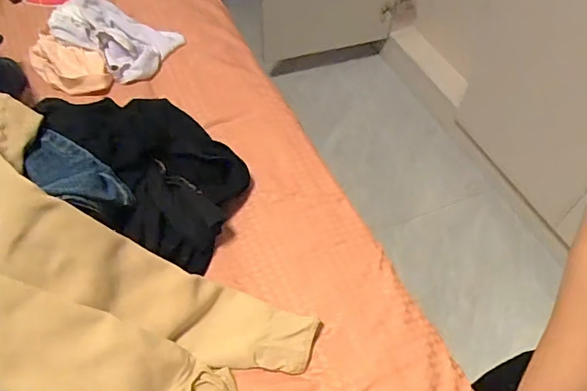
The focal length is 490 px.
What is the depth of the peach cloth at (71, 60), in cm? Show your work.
Edge pixels: (28, 53), (113, 82)
Physical span: about 15.7 cm
Span in pixels = sqrt((113 - 28)^2 + (82 - 53)^2) = 90 px
Depth = focal length * physical span / span in pixels = 490 * 15.7 / 90 = 85.5 cm
